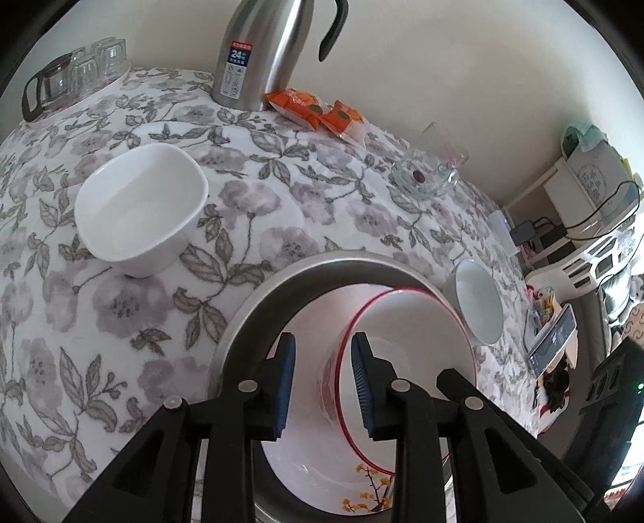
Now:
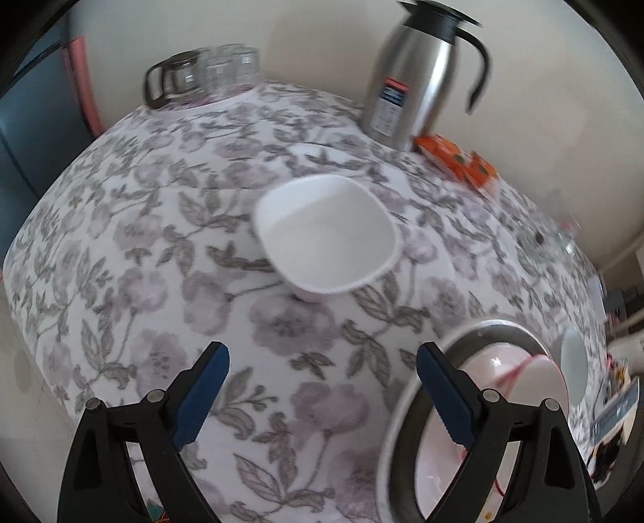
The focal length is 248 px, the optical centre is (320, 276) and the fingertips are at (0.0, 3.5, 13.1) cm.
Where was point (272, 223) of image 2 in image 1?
[97, 209]
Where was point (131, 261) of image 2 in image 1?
[7, 277]
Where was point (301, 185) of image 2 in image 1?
[119, 163]
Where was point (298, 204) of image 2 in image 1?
[121, 182]
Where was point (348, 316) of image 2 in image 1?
[179, 285]
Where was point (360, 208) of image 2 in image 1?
[176, 172]
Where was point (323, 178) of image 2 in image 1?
[139, 150]
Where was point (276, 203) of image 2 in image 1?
[95, 189]
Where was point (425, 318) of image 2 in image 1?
[266, 272]
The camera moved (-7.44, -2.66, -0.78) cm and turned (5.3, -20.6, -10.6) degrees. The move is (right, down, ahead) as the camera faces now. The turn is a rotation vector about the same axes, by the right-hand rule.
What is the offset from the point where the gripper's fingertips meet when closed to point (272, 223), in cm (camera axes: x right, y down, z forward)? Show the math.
In image 1: (97, 209)
Lens distortion: too large to triangulate
Estimated depth: about 21.8 cm
Right of the camera: about -4.4 cm
Down from the camera: about -4.8 cm
From the fingertips = (right, down, depth) - fingertips = (-4.4, -4.8, 21.8) - (0.0, 3.5, 13.1) = (-4.4, -8.3, 8.7) cm
Between the fingers? no
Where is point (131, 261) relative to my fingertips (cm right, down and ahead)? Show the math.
In image 1: (7, 277)
Lens distortion: too large to triangulate
Estimated depth: about 21.3 cm
Right of the camera: about -20.9 cm
Down from the camera: about -1.7 cm
From the fingertips = (right, down, depth) - fingertips = (-20.9, -1.7, 21.3) - (0.0, 3.5, 13.1) = (-20.9, -5.2, 8.2) cm
Between the fingers? no
